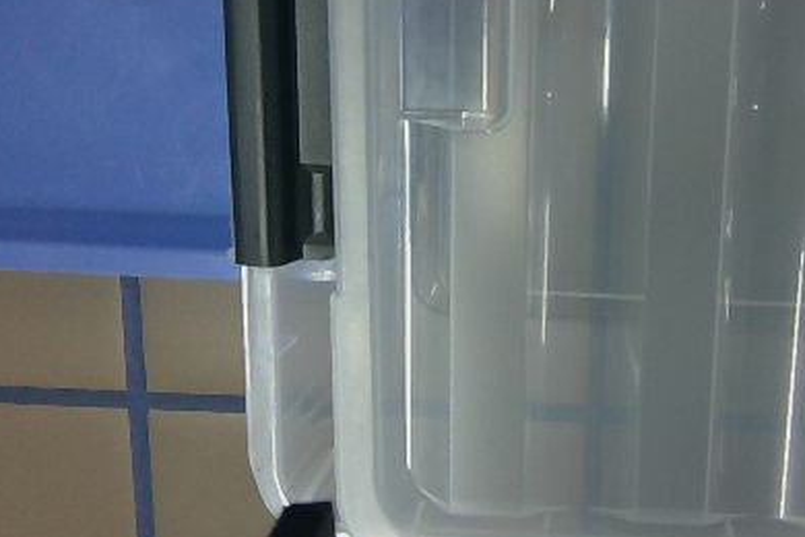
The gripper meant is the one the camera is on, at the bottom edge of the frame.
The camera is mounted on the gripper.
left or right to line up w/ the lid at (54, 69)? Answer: left
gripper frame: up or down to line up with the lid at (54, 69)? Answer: up
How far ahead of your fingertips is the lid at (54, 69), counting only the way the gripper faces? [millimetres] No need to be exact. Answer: about 311 mm
